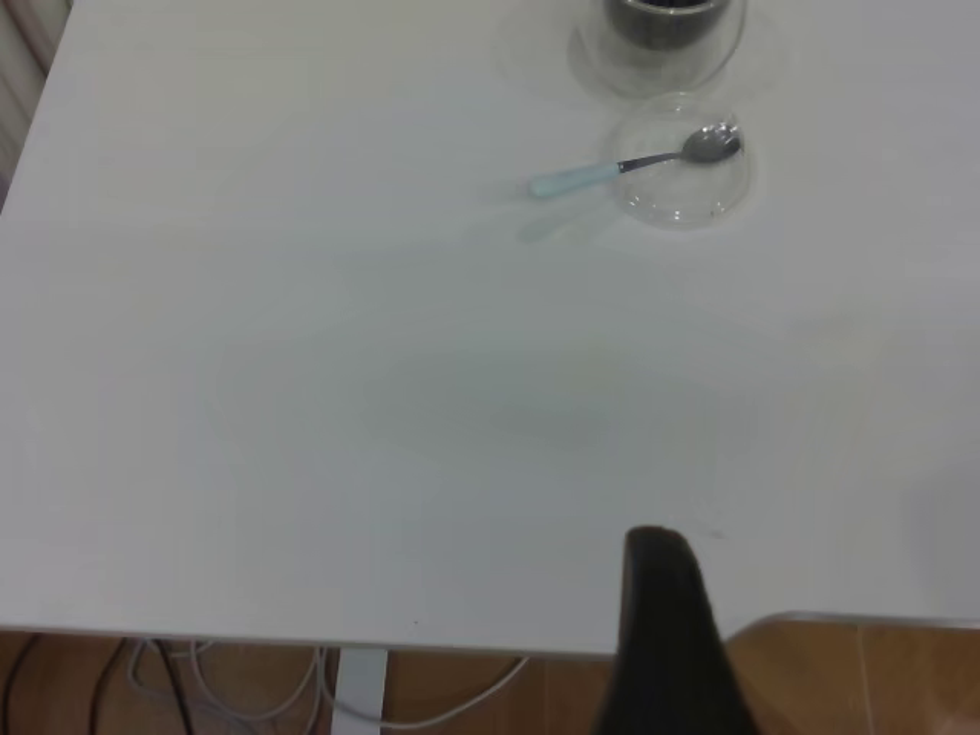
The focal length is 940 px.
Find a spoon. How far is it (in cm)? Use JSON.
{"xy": [715, 141], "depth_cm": 57.0}
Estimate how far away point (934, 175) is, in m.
0.560
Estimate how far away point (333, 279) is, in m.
0.538
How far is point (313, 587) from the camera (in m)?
0.465
